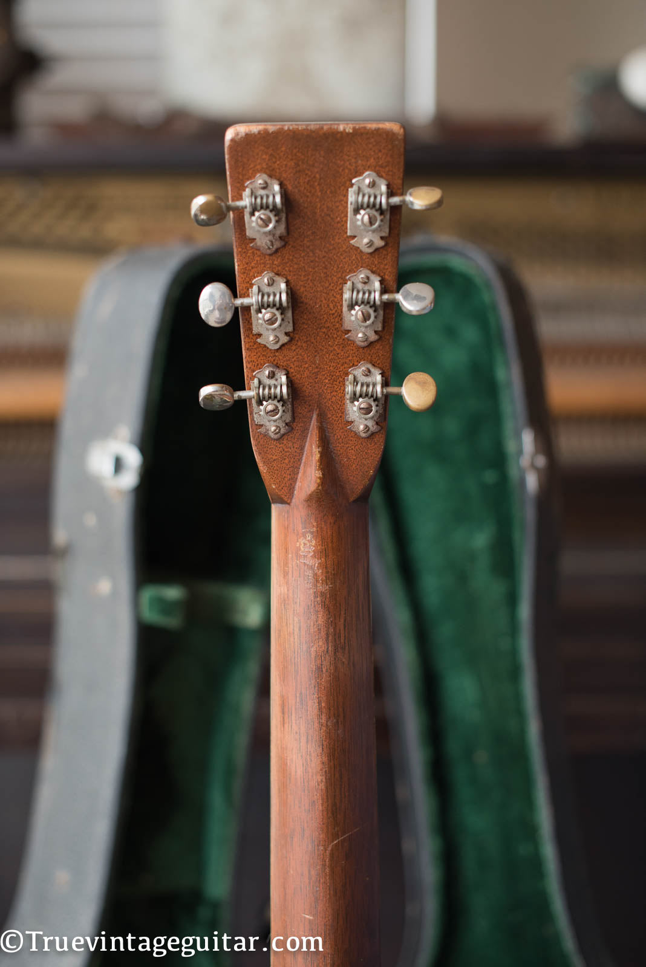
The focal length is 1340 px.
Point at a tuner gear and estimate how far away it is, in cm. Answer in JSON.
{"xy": [379, 208], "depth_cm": 57.3}
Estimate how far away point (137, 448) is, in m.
0.78
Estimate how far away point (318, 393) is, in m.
0.60
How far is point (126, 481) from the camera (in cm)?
77.6
